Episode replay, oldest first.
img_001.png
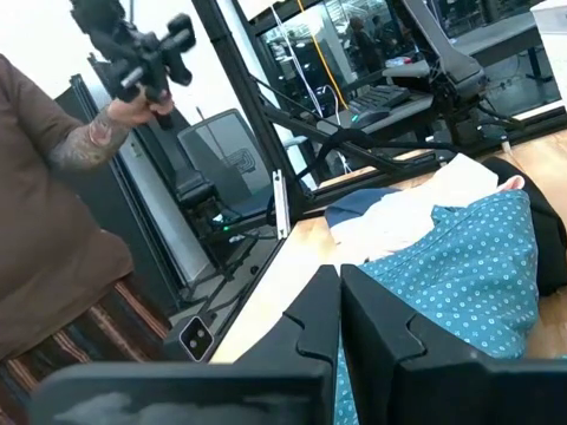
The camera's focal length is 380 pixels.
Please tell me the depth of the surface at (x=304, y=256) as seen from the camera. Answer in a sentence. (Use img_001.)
The distance between the lens and the surface at (x=304, y=256) is 0.636 m.
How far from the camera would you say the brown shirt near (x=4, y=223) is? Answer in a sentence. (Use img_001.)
In camera coordinates, the brown shirt near (x=4, y=223) has a depth of 0.682 m.
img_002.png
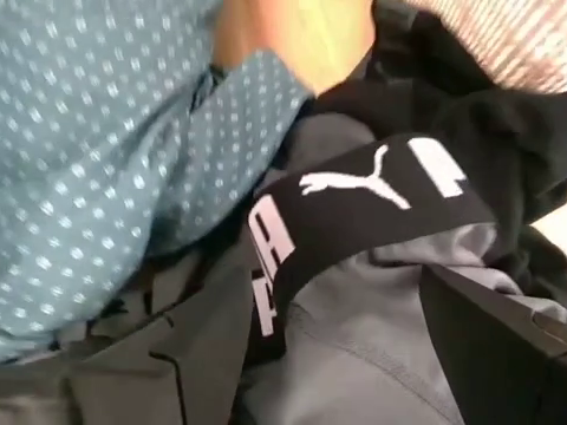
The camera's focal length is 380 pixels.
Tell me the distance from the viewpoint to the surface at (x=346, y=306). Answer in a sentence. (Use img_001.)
The picture puts the surface at (x=346, y=306) at a depth of 0.085 m.
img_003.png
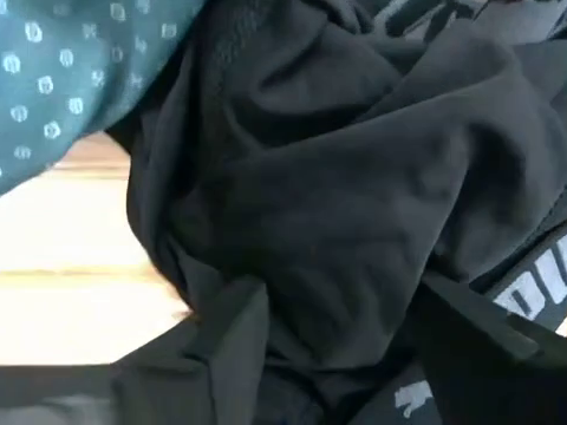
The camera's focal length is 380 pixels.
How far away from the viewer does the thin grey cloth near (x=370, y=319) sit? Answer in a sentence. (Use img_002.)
The camera depth at the thin grey cloth near (x=370, y=319) is 0.112 m.
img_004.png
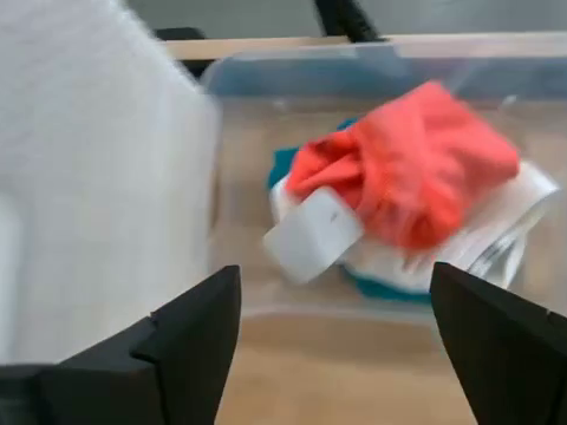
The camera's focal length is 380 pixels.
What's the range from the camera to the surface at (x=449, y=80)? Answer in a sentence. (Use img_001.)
From where the picture was taken, the surface at (x=449, y=80) is about 0.638 m away.
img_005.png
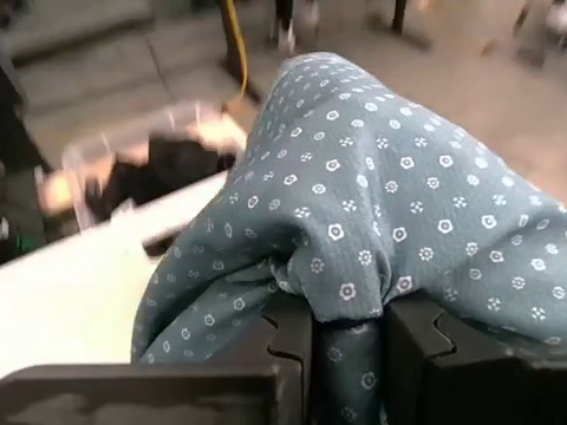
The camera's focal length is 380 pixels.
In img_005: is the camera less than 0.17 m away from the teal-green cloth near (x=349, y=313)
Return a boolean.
true
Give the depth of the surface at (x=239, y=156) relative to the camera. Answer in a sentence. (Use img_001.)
The depth of the surface at (x=239, y=156) is 2.729 m.
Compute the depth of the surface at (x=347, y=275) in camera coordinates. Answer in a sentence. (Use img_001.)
From the lens, the surface at (x=347, y=275) is about 0.094 m away.
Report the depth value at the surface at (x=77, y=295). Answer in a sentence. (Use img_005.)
Seen from the camera, the surface at (x=77, y=295) lies at a depth of 0.303 m.
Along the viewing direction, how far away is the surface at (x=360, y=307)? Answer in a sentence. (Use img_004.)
From where the picture was taken, the surface at (x=360, y=307) is about 0.256 m away.
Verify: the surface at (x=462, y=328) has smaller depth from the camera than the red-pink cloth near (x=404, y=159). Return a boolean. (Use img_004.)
true
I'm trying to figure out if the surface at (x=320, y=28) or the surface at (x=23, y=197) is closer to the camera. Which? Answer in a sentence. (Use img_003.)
Of the surface at (x=320, y=28) and the surface at (x=23, y=197), the shallower in depth is the surface at (x=320, y=28).
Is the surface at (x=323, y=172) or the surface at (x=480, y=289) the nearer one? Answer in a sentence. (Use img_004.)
Of the two, the surface at (x=323, y=172) and the surface at (x=480, y=289), the one nearest the camera is the surface at (x=480, y=289).
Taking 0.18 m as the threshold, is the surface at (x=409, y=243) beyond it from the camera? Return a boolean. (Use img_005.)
false
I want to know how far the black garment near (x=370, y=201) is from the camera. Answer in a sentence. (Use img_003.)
The camera sees the black garment near (x=370, y=201) at a depth of 0.091 m.
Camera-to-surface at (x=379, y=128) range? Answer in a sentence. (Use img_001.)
The camera depth at the surface at (x=379, y=128) is 1.076 m.
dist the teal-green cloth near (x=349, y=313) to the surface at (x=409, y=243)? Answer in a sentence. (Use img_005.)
The surface at (x=409, y=243) lies at a distance from the teal-green cloth near (x=349, y=313) of about 0.022 m.
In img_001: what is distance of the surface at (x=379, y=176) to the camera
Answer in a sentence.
The estimated depth of the surface at (x=379, y=176) from the camera is 0.792 m.
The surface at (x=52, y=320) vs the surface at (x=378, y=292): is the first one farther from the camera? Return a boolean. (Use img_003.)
true
